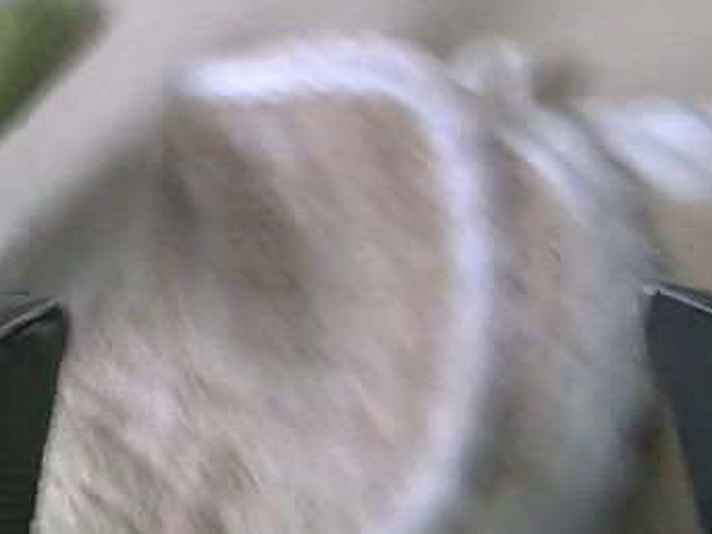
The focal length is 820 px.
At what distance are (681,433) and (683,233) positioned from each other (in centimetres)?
5.8

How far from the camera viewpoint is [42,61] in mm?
410

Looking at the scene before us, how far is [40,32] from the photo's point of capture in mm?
403

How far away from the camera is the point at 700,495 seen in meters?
0.092

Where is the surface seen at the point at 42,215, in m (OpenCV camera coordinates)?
(-0.125, -0.021, 0.318)

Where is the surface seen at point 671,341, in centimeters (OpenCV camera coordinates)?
(3.7, 0.9, 9.9)

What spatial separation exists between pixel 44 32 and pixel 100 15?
3.0cm

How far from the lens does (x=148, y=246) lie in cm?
24.6

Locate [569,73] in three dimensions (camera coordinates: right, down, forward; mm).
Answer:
(47, -43, 187)

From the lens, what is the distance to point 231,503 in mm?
174

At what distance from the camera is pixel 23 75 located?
402 millimetres

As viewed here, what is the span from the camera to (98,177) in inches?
11.96

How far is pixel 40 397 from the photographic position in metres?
0.087

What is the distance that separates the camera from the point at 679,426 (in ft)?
0.317
